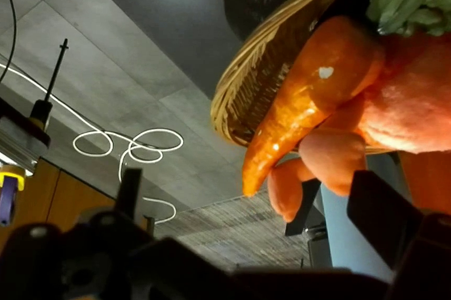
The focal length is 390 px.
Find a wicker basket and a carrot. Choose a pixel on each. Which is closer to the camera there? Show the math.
Wicker basket: at (256, 72), depth ≈ 24.3 cm
Carrot: at (338, 65), depth ≈ 20.1 cm
Compare the depths: 20.1 < 24.3
Closer: carrot
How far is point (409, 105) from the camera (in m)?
0.201
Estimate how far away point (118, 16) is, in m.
1.324
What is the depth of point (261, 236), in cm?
284.3
